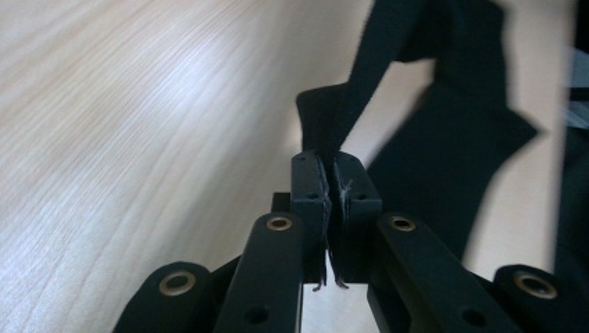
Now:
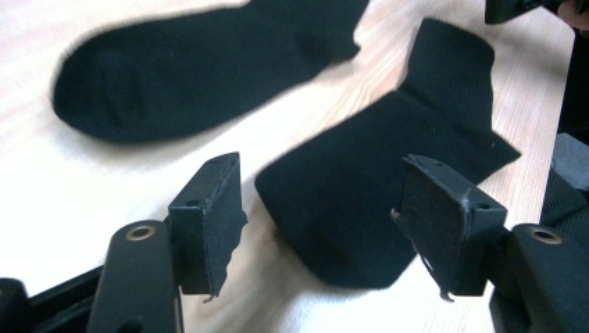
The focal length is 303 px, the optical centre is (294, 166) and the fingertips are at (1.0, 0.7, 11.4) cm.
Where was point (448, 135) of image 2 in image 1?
[482, 120]
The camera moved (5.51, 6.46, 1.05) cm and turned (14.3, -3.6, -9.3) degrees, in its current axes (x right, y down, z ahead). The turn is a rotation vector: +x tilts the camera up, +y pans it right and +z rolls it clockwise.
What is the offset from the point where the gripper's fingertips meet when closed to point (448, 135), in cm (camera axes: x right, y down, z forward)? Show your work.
Same point in image 1: (482, 120)
Lens distortion: small
With the camera's turn undone = (482, 120) rotated by (-14.3, 3.6, 9.3) degrees = (510, 230)
Disparity in y = 230 - 135 = 95 px
Pixels from centre = 230 - 166 = 64 px
Depth = (focal length * move down - pixels from centre * move ahead) / disparity = (303 * 6.46 - 64 * 1.05) / 95 = (1957.38 - 67.2) / 95 = 1890.18 / 95 = 19.9 cm
Right of the camera = (x - centre x) * depth / focal length = (448 - 294) * 19.9 / 303 = 10.1 cm
Down from the camera = (y - centre y) * depth / focal length = (135 - 166) * 19.9 / 303 = -2.0 cm
From the fingertips = (right, down, depth) - fingertips = (10.1, -2.0, 19.9) - (1.0, 0.7, 11.4) = (9.1, -2.7, 8.5) cm
Between the fingers? no
